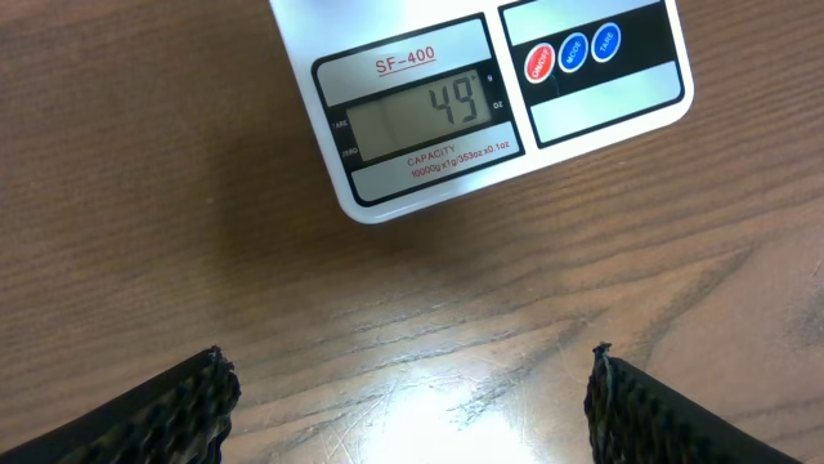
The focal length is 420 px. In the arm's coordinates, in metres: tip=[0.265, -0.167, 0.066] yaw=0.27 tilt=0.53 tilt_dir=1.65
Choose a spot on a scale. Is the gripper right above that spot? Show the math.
Scale: at (465, 90)
Where the gripper would land: (391, 329)
Offset right in the picture ≈ 0.025 m
Offset up in the picture ≈ 0.091 m
Picture right, in the arm's axes = (cos(yaw), sin(yaw)) = (cos(0.27), sin(0.27)) = (0.964, 0.267)
Picture up, in the arm's axes = (-sin(yaw), cos(yaw)) = (-0.267, 0.964)
Move = offset right × picture right + offset up × picture up = 0.025 × (0.964, 0.267) + 0.091 × (-0.267, 0.964) = (0.000, 0.094) m
New position = tip + move = (0.265, -0.167) + (0.000, 0.094) = (0.265, -0.073) m
Distance to move = √(0.000² + 0.094²) = 0.094 m
Lined up (within 0.02 m)? 0.094 ≥ 0.02, so no
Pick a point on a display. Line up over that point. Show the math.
Display: at (442, 107)
Where the gripper would land: (391, 329)
Offset right in the picture ≈ 0.016 m
Offset up in the picture ≈ 0.084 m
Picture right, in the arm's axes = (cos(yaw), sin(yaw)) = (cos(0.27), sin(0.27)) = (0.964, 0.267)
Picture up, in the arm's axes = (-sin(yaw), cos(yaw)) = (-0.267, 0.964)
Move = offset right × picture right + offset up × picture up = 0.016 × (0.964, 0.267) + 0.084 × (-0.267, 0.964) = (-0.007, 0.085) m
New position = tip + move = (0.265, -0.167) + (-0.007, 0.085) = (0.258, -0.082) m
Distance to move = √((-0.007)² + 0.085²) = 0.085 m
Lined up before moving (within 0.02 m)? 0.085 ≥ 0.02, so no
